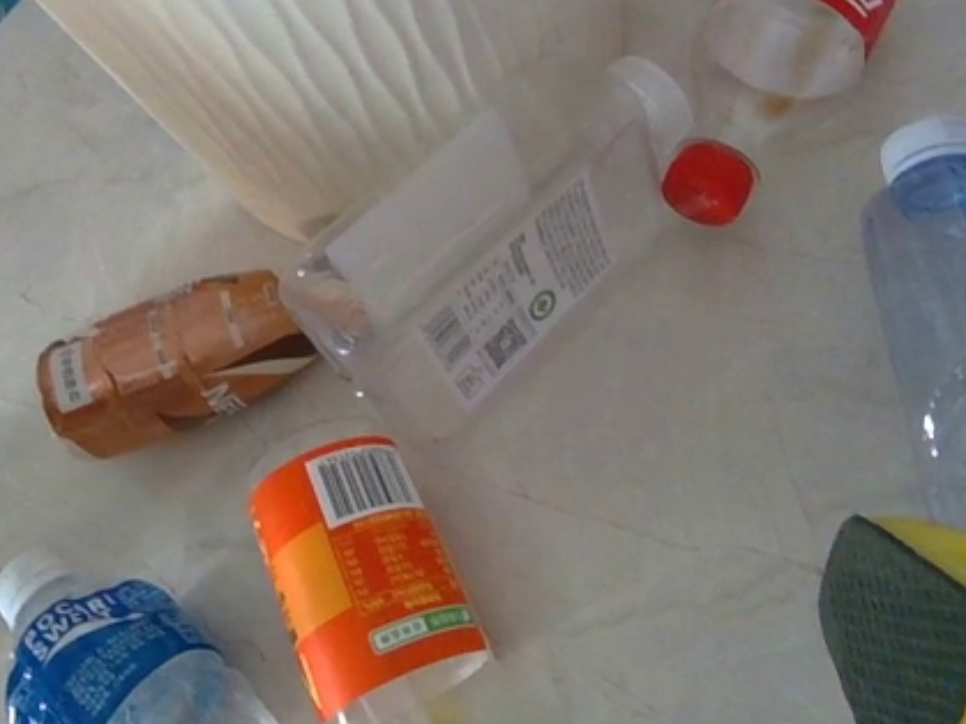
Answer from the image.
Input: If the image were flipped horizontally, which would be further left, the red cap at [711, 185] or the white cap at [33, 584]?
Output: the red cap
Input: After trading the spots of the red cap at [711, 185] and the white cap at [33, 584], which way would the white cap at [33, 584] have moved in the picture, left or right?
Output: right
Input: Treated as a south-up map, would the red cap at [711, 185] lie to the north of the white cap at [33, 584]?
Output: no
Input: After turning the picture upside down, would the red cap at [711, 185] end up nearer the bottom edge than the white cap at [33, 584]?
Output: yes
